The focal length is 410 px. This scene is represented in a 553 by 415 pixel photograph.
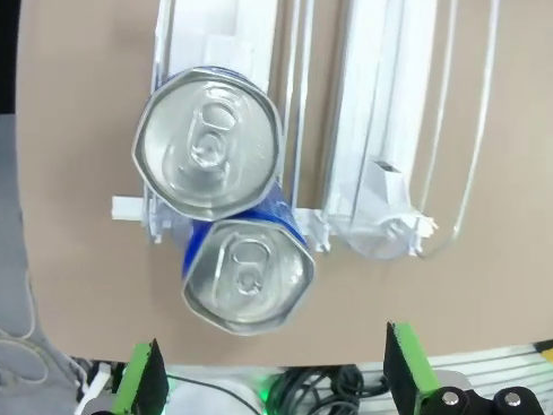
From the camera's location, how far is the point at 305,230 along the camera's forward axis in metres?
0.302

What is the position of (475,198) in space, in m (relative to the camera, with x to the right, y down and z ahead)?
(0.171, -0.008, 0.325)

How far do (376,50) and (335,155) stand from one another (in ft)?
0.263

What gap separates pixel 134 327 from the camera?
317 mm

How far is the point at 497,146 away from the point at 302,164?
172 mm

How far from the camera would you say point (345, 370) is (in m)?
0.524

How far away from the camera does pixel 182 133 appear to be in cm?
13.3

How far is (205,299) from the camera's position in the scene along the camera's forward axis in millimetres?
157

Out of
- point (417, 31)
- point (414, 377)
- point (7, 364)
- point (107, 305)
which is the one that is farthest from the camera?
point (7, 364)

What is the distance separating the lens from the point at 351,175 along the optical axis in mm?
291

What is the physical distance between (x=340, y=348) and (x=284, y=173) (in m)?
0.174

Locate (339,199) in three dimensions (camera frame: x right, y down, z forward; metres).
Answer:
(0.046, -0.006, 0.294)

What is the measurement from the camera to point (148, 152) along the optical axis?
0.134 m

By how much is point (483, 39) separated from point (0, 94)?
810mm

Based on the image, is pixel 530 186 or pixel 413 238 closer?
pixel 413 238

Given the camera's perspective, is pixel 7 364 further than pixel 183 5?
Yes

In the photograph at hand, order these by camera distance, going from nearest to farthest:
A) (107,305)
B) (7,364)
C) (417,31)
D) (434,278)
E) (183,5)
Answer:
(183,5) < (417,31) < (107,305) < (434,278) < (7,364)

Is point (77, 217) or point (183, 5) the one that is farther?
point (77, 217)

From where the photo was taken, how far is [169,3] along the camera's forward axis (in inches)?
9.42

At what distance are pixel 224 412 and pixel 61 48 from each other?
432mm

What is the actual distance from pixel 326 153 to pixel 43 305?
0.851ft

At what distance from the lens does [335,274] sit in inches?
12.90

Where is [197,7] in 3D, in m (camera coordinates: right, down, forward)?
(-0.050, -0.129, 0.240)
